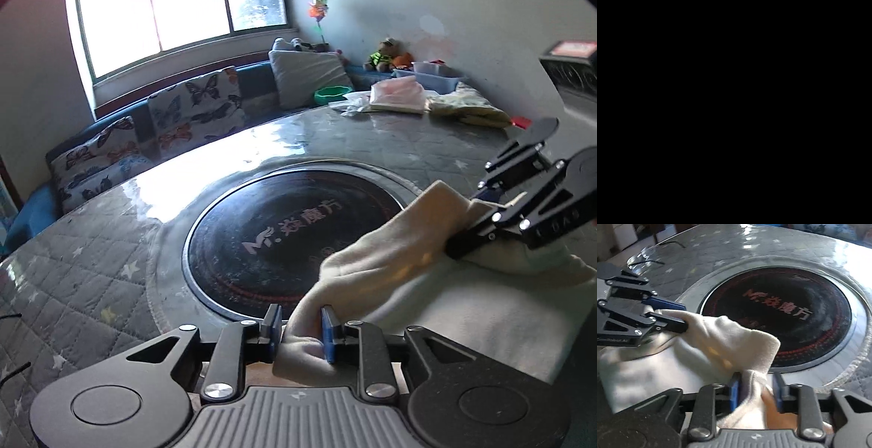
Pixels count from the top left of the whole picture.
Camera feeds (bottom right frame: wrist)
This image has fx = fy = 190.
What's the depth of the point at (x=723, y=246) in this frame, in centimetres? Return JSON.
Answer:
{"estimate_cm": 47.9}
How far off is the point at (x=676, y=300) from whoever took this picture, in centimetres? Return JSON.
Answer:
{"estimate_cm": 32.8}
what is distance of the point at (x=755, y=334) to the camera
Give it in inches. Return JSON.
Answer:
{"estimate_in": 6.0}
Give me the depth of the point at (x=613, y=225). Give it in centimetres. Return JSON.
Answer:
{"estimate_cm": 312.8}
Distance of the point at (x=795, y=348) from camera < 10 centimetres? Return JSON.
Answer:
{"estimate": false}
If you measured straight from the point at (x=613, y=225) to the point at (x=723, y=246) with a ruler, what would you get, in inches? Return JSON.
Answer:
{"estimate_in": 173.4}
